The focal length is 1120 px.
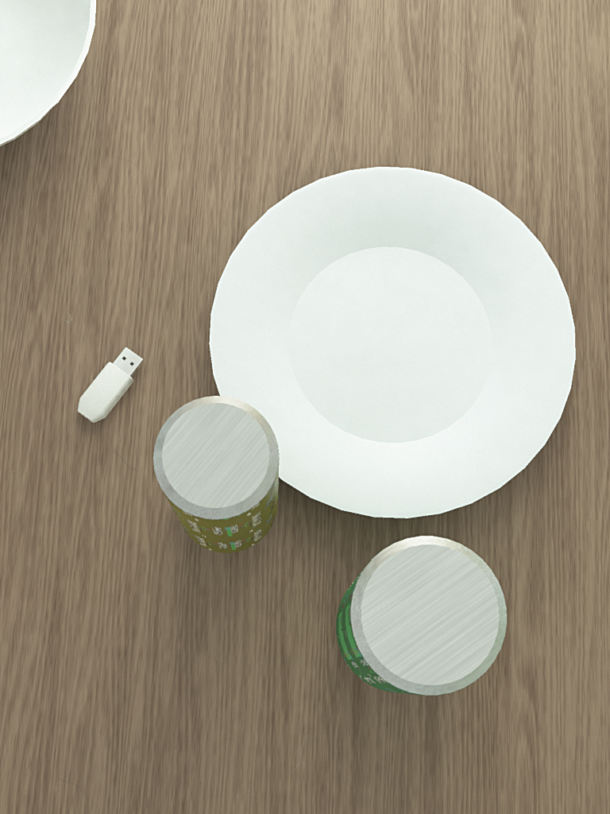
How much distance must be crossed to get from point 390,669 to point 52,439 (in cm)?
24.1

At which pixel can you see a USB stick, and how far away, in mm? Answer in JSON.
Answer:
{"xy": [109, 386], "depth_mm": 605}

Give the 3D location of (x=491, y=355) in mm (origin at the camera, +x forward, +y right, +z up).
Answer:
(620, 103, 28)

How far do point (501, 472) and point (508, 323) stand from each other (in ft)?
0.282

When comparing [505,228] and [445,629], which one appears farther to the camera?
[505,228]

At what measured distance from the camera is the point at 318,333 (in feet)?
2.035

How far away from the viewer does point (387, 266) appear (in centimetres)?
63.1

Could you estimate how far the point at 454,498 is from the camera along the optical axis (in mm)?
588

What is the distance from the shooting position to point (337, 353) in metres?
0.618

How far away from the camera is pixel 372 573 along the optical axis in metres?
0.472

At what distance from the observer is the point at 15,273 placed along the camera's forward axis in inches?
24.72

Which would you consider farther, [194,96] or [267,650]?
[194,96]

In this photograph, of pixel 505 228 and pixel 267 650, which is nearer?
pixel 267 650

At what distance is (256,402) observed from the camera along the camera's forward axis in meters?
0.601

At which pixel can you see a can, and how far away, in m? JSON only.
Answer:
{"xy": [219, 472], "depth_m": 0.468}

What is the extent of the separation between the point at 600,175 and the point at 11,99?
34.3 centimetres

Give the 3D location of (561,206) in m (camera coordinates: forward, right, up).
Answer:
(0.647, 0.148, 0.116)

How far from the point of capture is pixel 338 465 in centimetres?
59.5

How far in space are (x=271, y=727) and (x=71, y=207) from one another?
307 millimetres
